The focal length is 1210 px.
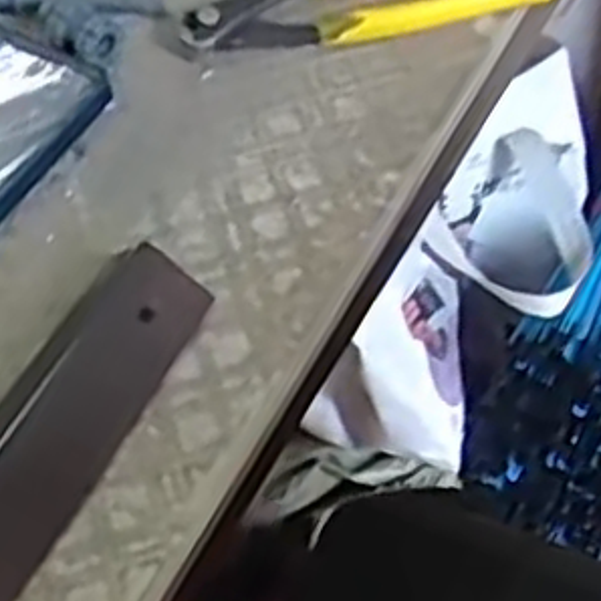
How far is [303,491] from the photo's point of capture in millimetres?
1008

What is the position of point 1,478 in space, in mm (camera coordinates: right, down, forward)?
(-103, 61, 418)

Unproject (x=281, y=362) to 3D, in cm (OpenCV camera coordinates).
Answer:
(-0.7, 2.3, 44.6)

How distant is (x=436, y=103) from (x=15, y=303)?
19.0 centimetres

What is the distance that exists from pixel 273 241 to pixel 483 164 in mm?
406

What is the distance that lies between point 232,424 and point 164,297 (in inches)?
2.14

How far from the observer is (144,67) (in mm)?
532

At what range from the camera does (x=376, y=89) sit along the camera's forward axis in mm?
517

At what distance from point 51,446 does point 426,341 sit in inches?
20.93

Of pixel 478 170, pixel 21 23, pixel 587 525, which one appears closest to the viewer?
pixel 21 23

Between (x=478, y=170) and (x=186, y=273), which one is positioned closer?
(x=186, y=273)

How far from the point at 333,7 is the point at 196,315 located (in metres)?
0.165

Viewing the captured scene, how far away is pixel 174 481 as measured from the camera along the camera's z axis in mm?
423

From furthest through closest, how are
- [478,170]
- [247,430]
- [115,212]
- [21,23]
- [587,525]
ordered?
1. [587,525]
2. [478,170]
3. [21,23]
4. [115,212]
5. [247,430]

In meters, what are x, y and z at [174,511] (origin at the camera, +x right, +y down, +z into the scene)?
(-0.043, 0.072, 0.418)

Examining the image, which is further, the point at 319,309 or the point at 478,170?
the point at 478,170

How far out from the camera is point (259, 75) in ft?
1.726

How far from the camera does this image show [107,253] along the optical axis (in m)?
0.477

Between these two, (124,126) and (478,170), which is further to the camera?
(478,170)

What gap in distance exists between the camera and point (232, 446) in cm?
43.0

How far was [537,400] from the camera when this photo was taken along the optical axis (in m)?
0.890

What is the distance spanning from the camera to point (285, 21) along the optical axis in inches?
21.08

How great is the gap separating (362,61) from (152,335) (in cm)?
16.2
